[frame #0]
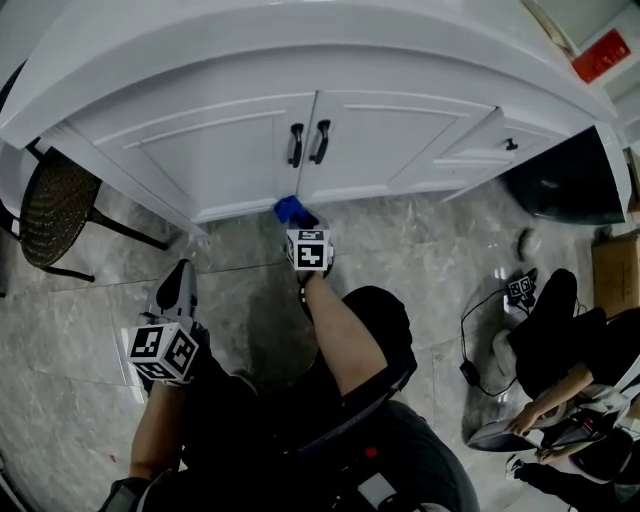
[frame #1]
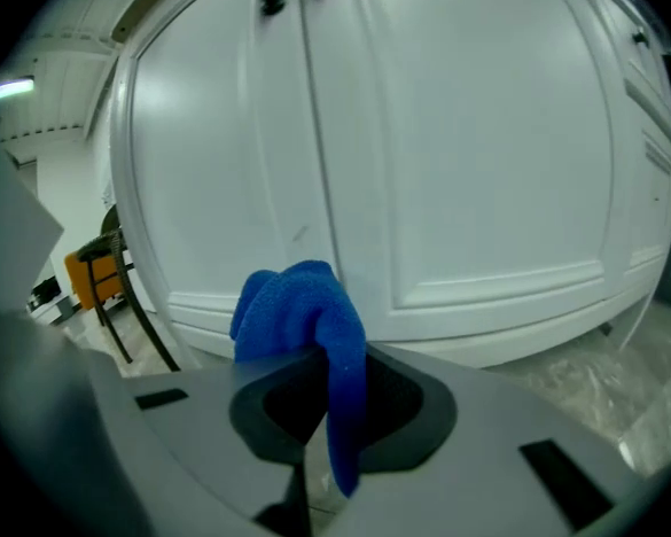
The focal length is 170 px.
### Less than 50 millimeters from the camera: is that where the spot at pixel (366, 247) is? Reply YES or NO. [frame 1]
NO.

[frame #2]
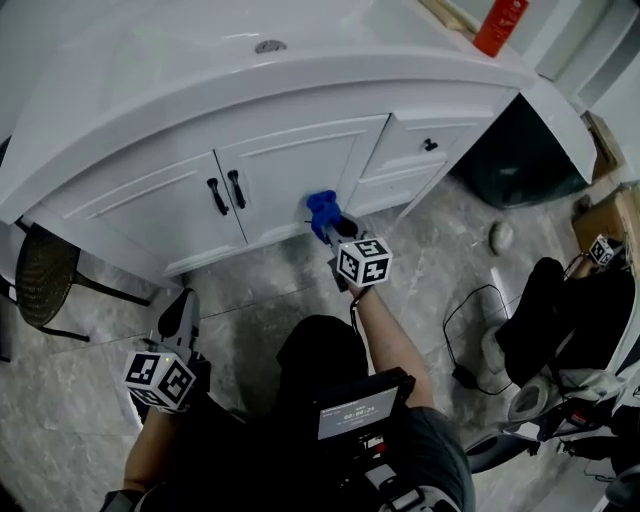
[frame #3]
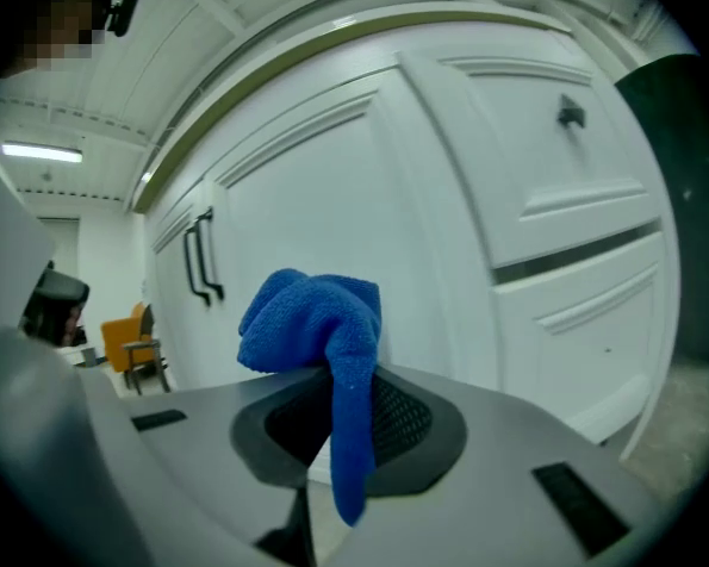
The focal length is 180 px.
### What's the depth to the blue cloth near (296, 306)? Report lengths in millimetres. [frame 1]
92

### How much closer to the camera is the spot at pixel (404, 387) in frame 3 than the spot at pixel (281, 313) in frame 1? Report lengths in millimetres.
20

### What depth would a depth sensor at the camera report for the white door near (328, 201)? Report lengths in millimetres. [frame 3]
151

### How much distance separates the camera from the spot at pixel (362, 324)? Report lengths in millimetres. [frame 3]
91

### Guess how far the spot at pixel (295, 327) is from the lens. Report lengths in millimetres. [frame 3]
90

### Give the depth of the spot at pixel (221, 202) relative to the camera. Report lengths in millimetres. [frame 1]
114

